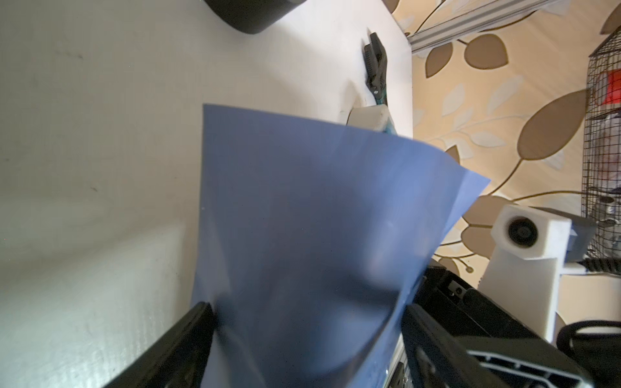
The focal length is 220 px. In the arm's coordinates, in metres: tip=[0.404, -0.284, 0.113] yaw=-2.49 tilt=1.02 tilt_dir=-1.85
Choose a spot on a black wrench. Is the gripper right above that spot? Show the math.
Black wrench: at (375, 63)
Spot straight below the gripper: (201, 278)
Gap right in the image ≈ 0.254 m
Gap up in the image ≈ 0.263 m
Image right, in the arm's axes = (cos(yaw), sin(yaw)) = (cos(-2.49), sin(-2.49)) = (-0.795, -0.606)
Image up, in the arm's axes = (-sin(yaw), cos(yaw)) = (0.606, -0.795)
Move = gap right · image right + gap up · image up = 0.254 · (-0.795, -0.606) + 0.263 · (0.606, -0.795) = (-0.043, -0.363) m
New position = tip + move = (0.404, -0.284) + (-0.043, -0.363) = (0.361, -0.647) m
Length of the move = √((-0.043)² + (-0.363)²) = 0.366 m
Lined up (within 0.02 m)? 0.366 ≥ 0.02, so no
